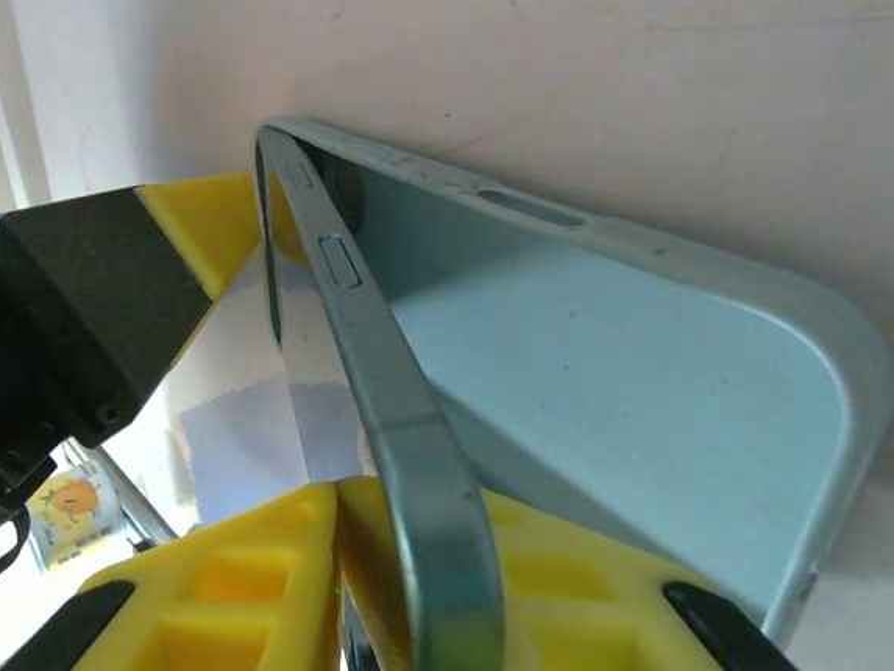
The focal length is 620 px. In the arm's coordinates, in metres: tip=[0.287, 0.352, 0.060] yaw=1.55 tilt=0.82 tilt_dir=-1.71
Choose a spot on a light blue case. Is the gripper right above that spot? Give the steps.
Light blue case: pixel (660, 389)
Spot straight below the gripper: (567, 406)
Gap right in the image ≈ 0.018 m
Gap up in the image ≈ 0.012 m
Image right, in the arm's axes = (cos(yaw), sin(yaw)) = (cos(1.55), sin(1.55)) = (0.021, 1.000)
Image up, in the arm's axes = (-sin(yaw), cos(yaw)) = (-1.000, 0.021)
Move = gap right × image right + gap up × image up = 0.018 × (0.021, 1.000) + 0.012 × (-1.000, 0.021) = (-0.012, 0.018) m
New position = tip + move = (0.287, 0.352) + (-0.012, 0.018) = (0.275, 0.370) m
Length of the move = √((-0.012)² + 0.018²) = 0.022 m
Lined up (within 0.02 m)? 0.022 ≥ 0.02, so no
